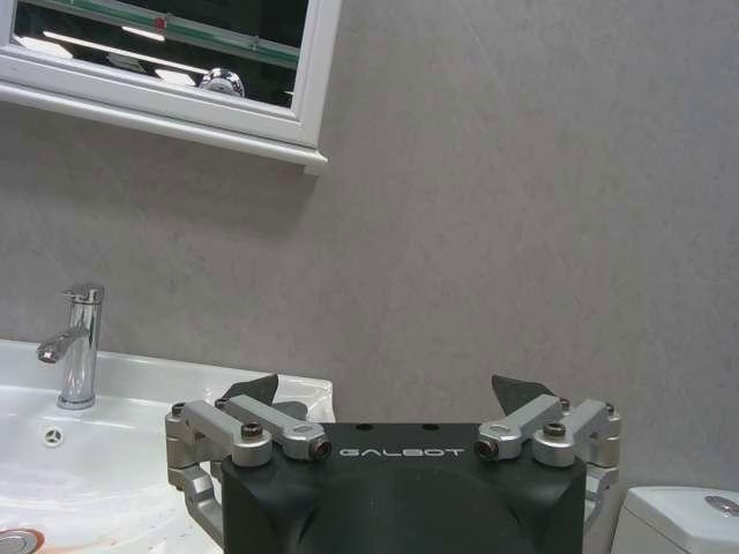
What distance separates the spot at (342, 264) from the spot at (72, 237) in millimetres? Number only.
451
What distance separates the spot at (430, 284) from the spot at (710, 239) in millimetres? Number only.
639
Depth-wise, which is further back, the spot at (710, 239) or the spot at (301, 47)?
spot at (710, 239)
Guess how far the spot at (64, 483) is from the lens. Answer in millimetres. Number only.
624
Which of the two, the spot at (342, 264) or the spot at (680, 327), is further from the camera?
spot at (680, 327)
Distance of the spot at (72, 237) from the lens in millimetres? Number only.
729
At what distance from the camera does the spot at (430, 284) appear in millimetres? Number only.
846
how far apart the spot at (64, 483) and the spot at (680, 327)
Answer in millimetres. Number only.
1171
